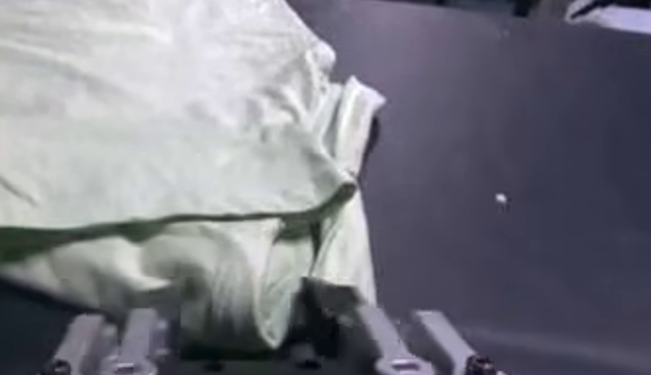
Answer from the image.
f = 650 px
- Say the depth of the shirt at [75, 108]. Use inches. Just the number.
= 13.6
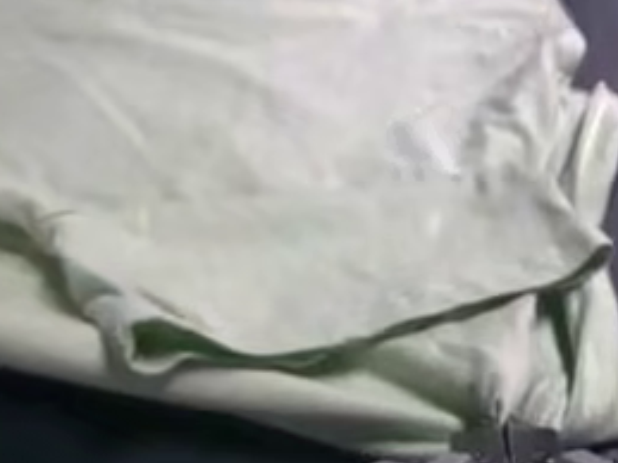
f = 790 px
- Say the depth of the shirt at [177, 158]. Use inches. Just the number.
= 13.8
